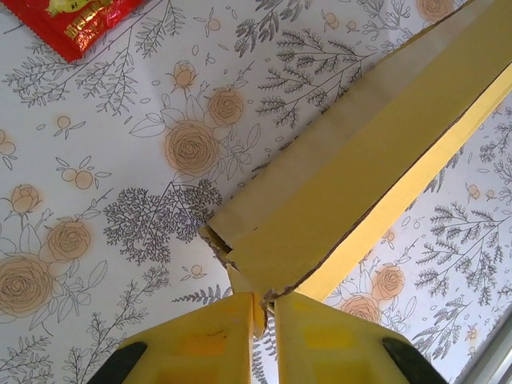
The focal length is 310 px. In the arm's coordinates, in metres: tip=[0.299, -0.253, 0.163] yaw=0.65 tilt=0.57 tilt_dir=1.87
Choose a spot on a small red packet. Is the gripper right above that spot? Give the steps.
Small red packet: at (70, 26)
Spot straight below the gripper: (264, 306)
Error right in the image ≈ -0.102 m
Error up in the image ≈ 0.155 m
Image right, in the arm's axes = (cos(yaw), sin(yaw)) = (cos(0.65), sin(0.65)) = (0.796, 0.605)
Image up, in the arm's axes = (-sin(yaw), cos(yaw)) = (-0.605, 0.796)
Move = error right * image right + error up * image up = -0.102 * (0.796, 0.605) + 0.155 * (-0.605, 0.796) = (-0.175, 0.062) m
New position = tip + move = (0.299, -0.253) + (-0.175, 0.062) = (0.124, -0.191) m
Length of the move = sqrt((-0.175)^2 + 0.062^2) = 0.186 m
Lined up (within 0.02 m)? 0.186 >= 0.02, so no
